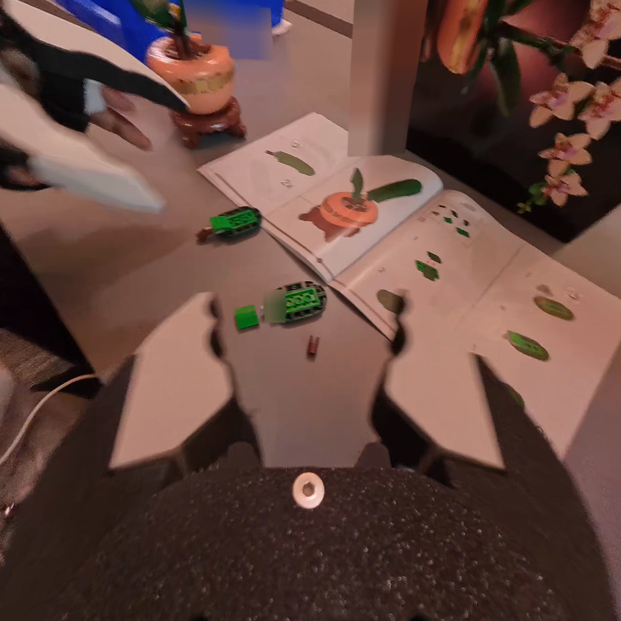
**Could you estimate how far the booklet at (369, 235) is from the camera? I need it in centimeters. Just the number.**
24.2

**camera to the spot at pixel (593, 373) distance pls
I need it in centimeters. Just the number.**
19.6

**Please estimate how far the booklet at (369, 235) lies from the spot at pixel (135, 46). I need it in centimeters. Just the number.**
39.6

